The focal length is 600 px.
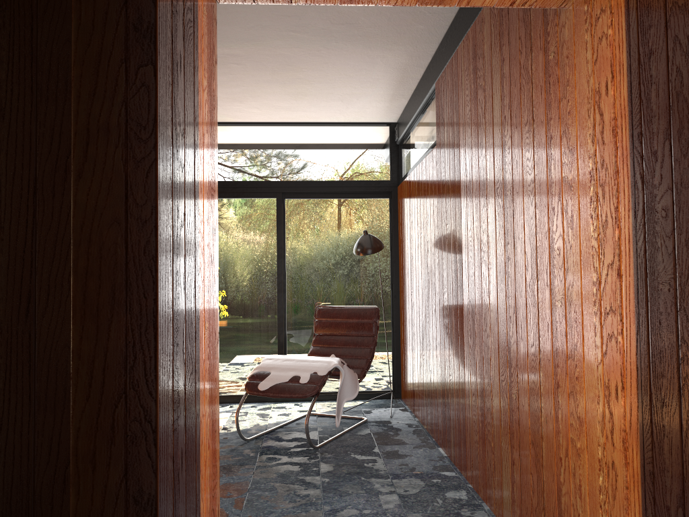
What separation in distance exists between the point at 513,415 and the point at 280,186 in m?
3.55

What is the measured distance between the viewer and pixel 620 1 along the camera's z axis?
5.25ft

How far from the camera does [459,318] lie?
336 cm

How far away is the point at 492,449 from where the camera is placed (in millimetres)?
2768

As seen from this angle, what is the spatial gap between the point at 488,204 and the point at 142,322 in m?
2.04

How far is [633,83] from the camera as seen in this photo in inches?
60.7

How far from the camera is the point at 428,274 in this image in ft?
13.7

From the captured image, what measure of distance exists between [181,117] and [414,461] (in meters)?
2.86

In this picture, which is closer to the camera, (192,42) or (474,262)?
(192,42)

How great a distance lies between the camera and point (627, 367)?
1.59 metres

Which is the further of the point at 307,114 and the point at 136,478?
the point at 307,114

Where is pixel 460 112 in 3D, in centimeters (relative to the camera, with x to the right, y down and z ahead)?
(64, -80, 327)

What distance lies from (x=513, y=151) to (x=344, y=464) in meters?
2.11

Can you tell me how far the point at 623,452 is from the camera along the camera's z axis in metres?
1.61

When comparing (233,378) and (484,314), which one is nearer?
(484,314)

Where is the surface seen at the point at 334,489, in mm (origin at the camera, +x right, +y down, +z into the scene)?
(-51, 1208, 3128)

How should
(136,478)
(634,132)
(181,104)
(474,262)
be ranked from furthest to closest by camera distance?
(474,262) → (634,132) → (181,104) → (136,478)

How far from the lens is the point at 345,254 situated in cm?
559

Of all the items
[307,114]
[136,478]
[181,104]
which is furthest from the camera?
[307,114]

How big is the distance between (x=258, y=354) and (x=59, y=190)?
13.0ft

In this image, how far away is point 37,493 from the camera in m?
1.61

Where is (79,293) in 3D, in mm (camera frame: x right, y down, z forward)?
(-471, 63, 1062)

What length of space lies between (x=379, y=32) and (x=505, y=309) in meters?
1.94
